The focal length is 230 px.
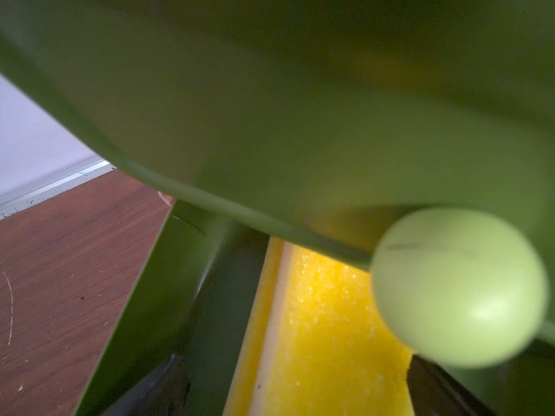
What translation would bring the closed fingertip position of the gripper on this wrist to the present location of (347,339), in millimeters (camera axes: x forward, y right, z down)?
(3, 22, -5)

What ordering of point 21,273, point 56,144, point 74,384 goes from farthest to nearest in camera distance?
point 56,144
point 21,273
point 74,384

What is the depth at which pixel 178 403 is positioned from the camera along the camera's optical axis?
8.3 centimetres

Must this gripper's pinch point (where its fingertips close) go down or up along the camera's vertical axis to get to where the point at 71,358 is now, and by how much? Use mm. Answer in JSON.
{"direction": "down", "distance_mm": 67}

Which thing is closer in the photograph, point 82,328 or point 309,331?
point 309,331

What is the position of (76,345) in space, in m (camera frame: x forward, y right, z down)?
(0.216, -0.179, 0.115)

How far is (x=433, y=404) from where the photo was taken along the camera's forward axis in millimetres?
67

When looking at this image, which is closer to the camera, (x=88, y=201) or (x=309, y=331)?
(x=309, y=331)

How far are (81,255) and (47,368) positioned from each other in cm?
9.4

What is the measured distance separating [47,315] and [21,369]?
42 millimetres

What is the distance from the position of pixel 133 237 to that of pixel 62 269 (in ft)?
0.229

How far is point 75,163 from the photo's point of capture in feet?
0.960

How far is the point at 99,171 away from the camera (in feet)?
0.953

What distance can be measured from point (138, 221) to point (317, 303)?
0.231 metres

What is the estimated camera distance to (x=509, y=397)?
10.3cm

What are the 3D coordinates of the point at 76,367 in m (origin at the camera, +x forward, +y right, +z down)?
(0.209, -0.175, 0.130)

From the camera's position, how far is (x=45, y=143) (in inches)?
10.44

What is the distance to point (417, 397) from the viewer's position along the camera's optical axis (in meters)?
0.076

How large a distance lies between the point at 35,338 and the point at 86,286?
54mm

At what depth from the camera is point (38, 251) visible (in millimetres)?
256

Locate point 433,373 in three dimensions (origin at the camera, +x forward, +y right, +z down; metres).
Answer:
(0.072, 0.053, 0.053)

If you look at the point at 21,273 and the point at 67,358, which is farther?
the point at 21,273

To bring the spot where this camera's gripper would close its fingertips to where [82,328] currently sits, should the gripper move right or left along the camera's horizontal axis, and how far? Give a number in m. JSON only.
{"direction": "left", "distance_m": 0.186}

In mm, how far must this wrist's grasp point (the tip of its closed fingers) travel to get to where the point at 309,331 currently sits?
11

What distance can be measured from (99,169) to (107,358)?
0.257 m

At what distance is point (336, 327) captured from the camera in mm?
96

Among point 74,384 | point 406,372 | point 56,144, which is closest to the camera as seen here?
point 406,372
